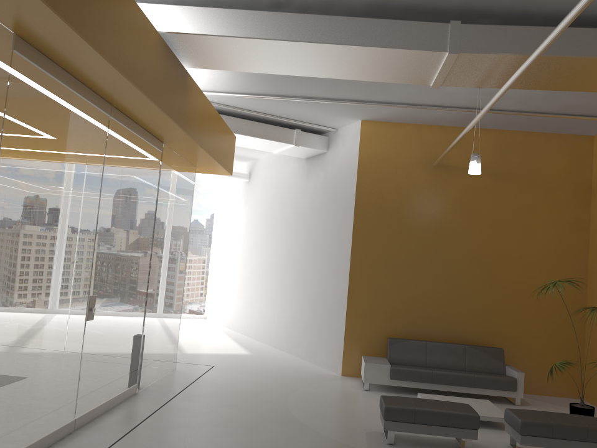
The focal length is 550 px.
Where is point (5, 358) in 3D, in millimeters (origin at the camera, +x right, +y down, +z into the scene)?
(-2223, 1024, 4211)

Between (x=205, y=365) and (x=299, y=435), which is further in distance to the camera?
(x=205, y=365)

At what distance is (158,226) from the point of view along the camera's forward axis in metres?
7.46

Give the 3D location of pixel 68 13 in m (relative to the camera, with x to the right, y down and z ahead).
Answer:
(-1.55, -1.42, 3.73)

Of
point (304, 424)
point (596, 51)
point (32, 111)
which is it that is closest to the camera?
point (32, 111)

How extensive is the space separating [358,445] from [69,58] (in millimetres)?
4565

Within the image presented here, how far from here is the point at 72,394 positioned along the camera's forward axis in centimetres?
536

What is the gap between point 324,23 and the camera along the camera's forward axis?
5.52 meters

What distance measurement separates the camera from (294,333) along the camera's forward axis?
11.3 metres

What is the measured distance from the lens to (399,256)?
9595 millimetres

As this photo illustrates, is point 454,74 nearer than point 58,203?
No

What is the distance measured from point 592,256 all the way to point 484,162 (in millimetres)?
2373

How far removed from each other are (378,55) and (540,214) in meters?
5.33

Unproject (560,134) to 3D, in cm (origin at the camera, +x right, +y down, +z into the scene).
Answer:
(457, -157, 959)

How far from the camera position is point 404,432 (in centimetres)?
582

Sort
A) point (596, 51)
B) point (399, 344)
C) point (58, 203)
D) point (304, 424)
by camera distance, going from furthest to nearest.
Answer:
1. point (399, 344)
2. point (304, 424)
3. point (596, 51)
4. point (58, 203)

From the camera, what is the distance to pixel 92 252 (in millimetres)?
5544

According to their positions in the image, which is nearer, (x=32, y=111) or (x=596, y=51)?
(x=32, y=111)

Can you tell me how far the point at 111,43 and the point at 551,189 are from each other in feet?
25.6

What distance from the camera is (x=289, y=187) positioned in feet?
40.4

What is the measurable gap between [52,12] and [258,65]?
2.98 m

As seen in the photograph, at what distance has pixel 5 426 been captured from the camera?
427 centimetres

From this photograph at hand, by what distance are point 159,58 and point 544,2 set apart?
3781 millimetres
